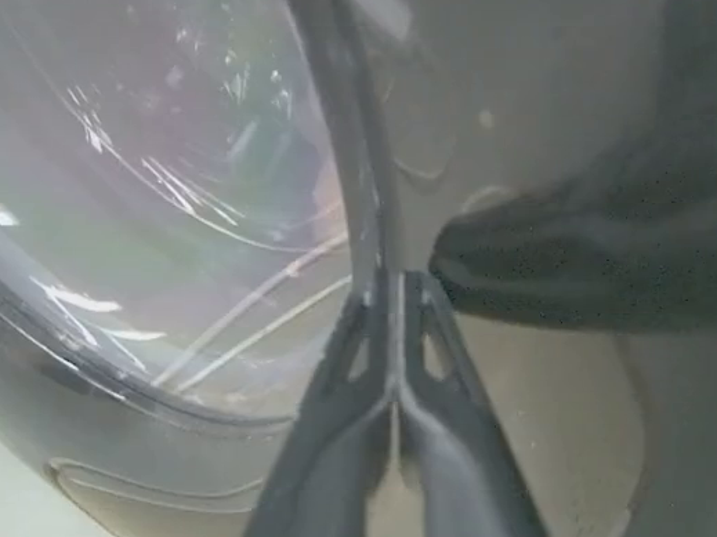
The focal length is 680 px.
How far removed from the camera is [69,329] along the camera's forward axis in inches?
12.53

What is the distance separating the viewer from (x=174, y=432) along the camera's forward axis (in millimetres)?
283

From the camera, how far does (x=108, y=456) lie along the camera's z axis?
29.8 centimetres

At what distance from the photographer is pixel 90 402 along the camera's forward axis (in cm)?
30.3
